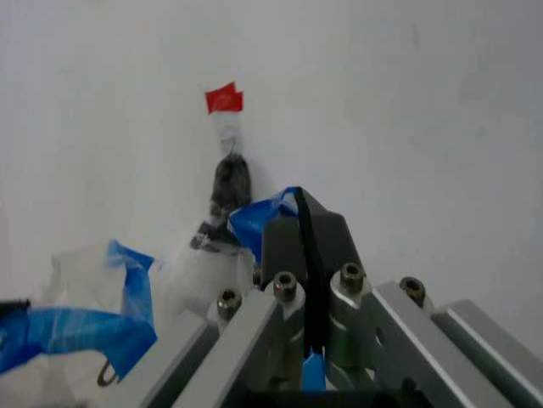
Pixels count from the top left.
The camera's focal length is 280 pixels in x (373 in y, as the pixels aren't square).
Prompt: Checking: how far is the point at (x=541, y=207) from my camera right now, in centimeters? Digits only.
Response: 32.5

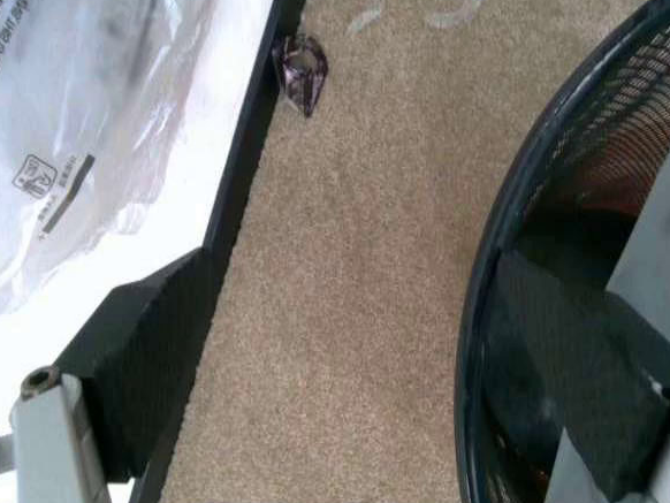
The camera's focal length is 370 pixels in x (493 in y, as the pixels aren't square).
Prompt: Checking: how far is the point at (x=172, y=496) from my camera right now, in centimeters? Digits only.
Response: 44.2

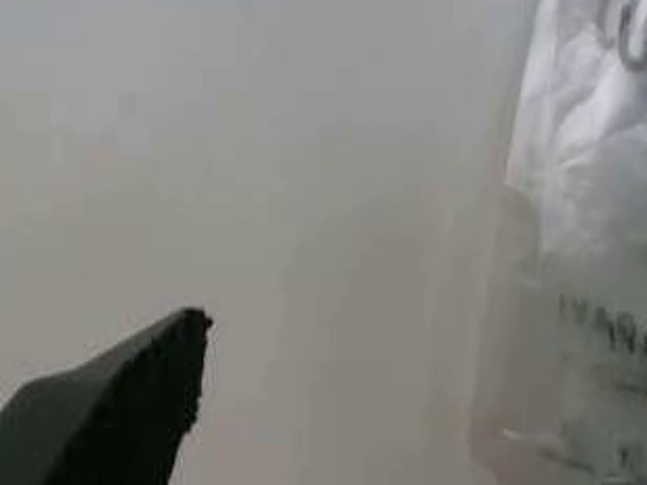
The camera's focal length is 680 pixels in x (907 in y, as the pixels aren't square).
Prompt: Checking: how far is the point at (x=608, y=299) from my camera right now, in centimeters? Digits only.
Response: 41.3

